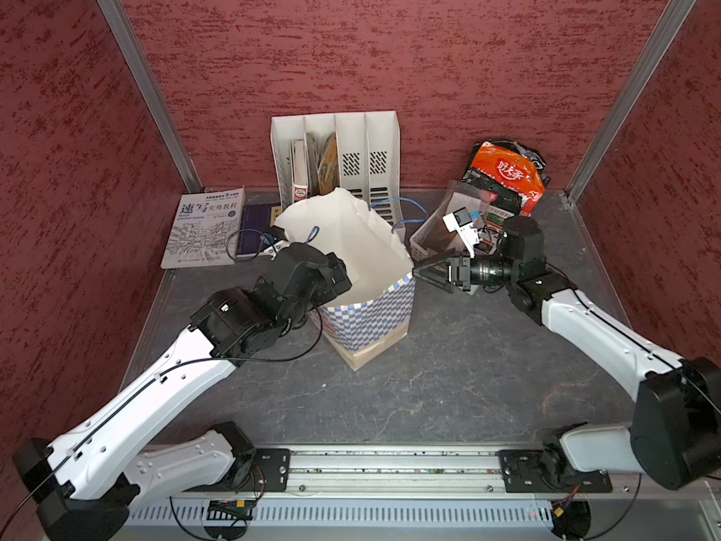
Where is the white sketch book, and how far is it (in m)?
(206, 228), 1.117 m
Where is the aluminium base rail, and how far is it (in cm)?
(311, 472), 76.6 cm
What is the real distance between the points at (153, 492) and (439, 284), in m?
0.50
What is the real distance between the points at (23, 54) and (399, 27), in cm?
69.4
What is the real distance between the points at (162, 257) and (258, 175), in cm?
36.7
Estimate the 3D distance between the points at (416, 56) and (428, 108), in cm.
14.9
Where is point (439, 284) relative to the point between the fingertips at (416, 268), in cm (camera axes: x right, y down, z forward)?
3.1, 2.1, -6.8
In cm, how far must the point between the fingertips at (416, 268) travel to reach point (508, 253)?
17.2
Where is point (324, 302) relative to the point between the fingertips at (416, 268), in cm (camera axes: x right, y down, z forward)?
-16.0, 4.0, -13.0
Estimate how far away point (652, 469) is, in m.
0.45
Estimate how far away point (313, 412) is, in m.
0.82
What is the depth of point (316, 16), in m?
0.86
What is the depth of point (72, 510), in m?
0.36
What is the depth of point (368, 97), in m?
1.02
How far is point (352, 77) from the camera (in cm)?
97.3
